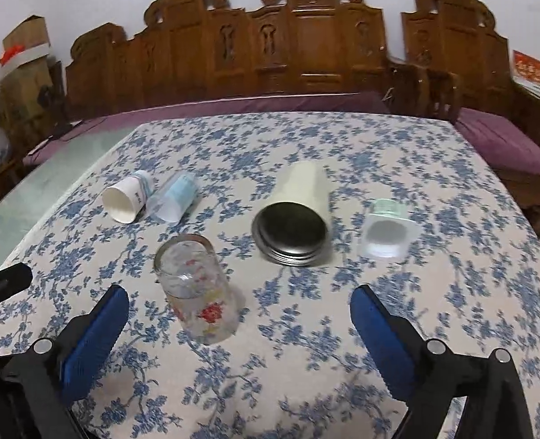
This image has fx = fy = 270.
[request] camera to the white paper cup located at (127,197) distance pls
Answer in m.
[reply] Close to 0.390 meters.
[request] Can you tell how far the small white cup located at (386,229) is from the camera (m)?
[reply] Estimated at 0.306 meters.
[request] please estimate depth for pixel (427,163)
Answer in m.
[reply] Roughly 0.489 meters from the viewpoint.
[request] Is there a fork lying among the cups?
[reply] No, there is no fork among the cups.
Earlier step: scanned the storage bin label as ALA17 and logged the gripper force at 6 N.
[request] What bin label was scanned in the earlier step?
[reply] The scanned bin label was ALA17.
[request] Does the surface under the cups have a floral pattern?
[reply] Yes, it does.
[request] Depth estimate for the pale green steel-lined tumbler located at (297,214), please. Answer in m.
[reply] It's 0.336 meters away.
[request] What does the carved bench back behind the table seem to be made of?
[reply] It seems to be made of wood.
